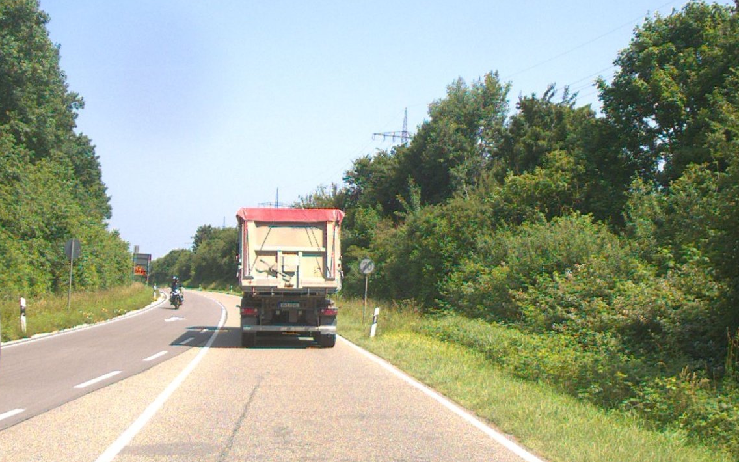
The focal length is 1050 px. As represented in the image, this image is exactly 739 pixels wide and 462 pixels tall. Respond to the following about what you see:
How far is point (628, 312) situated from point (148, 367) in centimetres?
985

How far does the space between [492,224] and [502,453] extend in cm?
3736

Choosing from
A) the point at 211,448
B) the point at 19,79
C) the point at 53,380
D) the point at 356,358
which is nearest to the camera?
the point at 211,448

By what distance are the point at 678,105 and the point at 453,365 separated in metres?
26.3

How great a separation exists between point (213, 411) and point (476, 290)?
81.4ft

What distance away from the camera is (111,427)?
11434 mm

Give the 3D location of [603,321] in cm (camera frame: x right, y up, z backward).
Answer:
(525, -193, -2368)

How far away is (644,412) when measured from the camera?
1348cm

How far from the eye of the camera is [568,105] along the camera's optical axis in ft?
209

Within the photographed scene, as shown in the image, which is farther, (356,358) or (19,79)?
(19,79)

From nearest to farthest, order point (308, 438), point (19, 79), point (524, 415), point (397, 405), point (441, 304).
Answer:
1. point (308, 438)
2. point (524, 415)
3. point (397, 405)
4. point (441, 304)
5. point (19, 79)

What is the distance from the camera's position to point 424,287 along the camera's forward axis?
45492 millimetres

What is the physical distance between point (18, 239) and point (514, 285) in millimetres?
28490

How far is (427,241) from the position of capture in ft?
152

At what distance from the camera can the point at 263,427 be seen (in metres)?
11.6

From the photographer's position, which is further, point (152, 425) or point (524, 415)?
point (524, 415)

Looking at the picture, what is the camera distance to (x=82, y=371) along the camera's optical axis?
733 inches

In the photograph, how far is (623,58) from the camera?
46.6 metres

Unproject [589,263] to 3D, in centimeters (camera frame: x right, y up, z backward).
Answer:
(590, -84, -2847)

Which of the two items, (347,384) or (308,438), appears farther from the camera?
(347,384)

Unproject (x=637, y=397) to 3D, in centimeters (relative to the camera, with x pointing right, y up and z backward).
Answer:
(378, -225, -1488)

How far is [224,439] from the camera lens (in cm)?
1068

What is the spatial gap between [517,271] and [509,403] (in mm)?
19586
